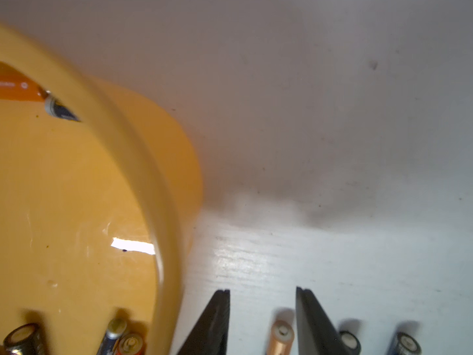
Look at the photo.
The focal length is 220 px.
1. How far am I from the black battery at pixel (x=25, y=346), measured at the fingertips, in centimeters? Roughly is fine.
14 cm
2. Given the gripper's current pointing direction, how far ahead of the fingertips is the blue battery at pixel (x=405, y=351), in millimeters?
10 mm
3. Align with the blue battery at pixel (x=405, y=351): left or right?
Right
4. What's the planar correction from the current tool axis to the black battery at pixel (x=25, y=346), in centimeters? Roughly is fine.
Left by 13 cm / down by 5 cm
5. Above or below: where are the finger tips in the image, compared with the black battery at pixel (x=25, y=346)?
Above
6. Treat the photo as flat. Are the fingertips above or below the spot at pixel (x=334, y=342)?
Above
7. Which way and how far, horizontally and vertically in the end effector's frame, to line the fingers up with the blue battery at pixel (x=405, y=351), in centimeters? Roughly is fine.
Right by 8 cm / down by 5 cm
